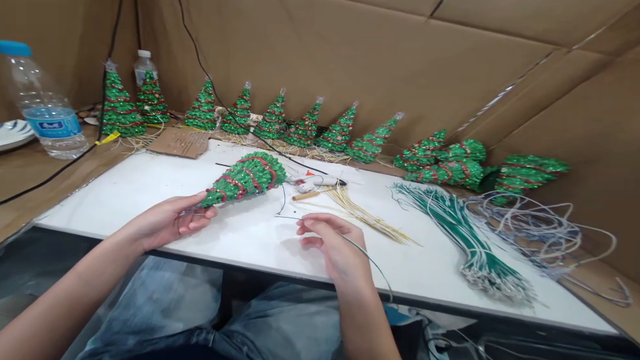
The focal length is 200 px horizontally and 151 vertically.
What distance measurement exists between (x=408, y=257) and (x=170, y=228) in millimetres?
369

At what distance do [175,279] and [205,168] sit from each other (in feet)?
0.899

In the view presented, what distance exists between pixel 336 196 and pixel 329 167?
0.117 m

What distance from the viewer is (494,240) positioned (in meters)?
0.547

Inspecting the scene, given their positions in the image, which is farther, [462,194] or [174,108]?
[462,194]

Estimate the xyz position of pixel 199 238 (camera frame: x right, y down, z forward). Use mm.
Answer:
(-161, 109, 247)

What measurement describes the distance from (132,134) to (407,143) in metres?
0.839

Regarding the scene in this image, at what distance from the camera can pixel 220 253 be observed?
0.248 m

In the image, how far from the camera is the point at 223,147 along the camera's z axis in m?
0.488

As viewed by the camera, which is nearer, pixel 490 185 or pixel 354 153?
pixel 354 153

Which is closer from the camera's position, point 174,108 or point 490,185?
point 174,108

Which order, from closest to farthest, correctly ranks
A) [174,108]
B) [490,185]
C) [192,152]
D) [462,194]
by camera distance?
[192,152] < [174,108] < [462,194] < [490,185]

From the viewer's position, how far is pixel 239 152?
19.63 inches

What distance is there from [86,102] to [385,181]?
0.802m

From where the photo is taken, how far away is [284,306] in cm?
40.4

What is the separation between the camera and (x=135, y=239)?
176 millimetres

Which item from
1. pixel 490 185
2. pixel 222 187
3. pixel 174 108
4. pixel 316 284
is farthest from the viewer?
pixel 490 185

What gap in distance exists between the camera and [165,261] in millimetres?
308

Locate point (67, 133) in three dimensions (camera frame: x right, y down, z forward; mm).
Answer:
(-398, -100, 210)

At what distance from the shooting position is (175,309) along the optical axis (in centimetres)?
28.6

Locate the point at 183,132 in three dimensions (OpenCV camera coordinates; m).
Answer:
(-0.354, -0.170, 0.454)

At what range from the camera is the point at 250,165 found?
32.1cm

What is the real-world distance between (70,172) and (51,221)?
0.126 metres
